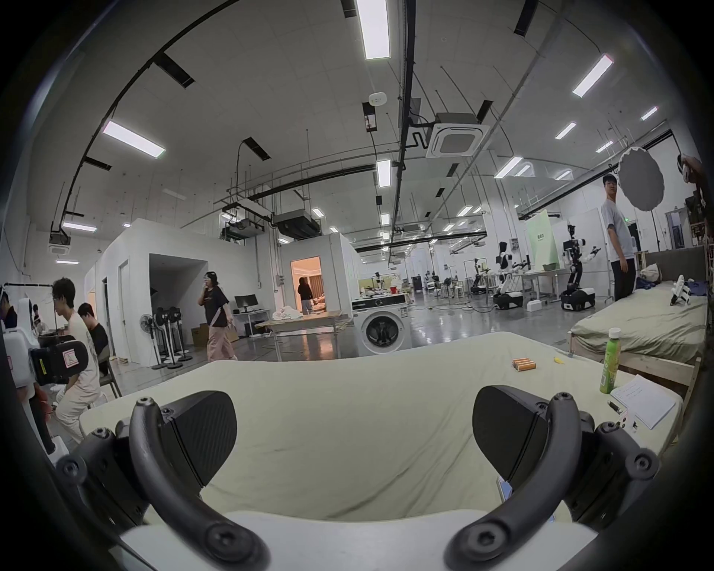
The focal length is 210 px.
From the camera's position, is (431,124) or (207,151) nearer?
(431,124)

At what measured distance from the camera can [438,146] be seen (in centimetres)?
313.6

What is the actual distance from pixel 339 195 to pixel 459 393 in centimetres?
944.6

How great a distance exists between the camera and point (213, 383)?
871 mm

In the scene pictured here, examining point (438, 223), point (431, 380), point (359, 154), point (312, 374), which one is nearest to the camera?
point (431, 380)

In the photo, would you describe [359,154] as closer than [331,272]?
Yes

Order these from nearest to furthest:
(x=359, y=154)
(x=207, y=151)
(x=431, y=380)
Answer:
(x=431, y=380), (x=207, y=151), (x=359, y=154)

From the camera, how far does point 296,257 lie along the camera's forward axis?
24.702ft

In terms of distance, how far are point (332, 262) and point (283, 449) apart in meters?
7.104

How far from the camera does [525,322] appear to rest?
280.3cm

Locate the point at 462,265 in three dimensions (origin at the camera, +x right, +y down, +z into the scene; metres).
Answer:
(4.252, -0.811, 7.897)

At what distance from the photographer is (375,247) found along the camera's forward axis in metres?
8.479

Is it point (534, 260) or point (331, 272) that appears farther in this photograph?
point (331, 272)

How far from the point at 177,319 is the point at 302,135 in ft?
18.196

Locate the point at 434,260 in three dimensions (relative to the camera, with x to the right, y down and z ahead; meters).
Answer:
(3.092, -1.014, 8.115)

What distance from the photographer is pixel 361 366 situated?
1.014 meters

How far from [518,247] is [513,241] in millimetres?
273

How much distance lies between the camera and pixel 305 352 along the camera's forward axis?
358.9 centimetres

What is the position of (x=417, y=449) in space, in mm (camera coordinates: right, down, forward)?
(137, 376, 377)

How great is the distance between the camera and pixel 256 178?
622.0 centimetres

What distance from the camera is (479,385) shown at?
0.590 metres

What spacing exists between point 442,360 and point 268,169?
7371 millimetres

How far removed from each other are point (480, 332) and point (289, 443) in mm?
3398
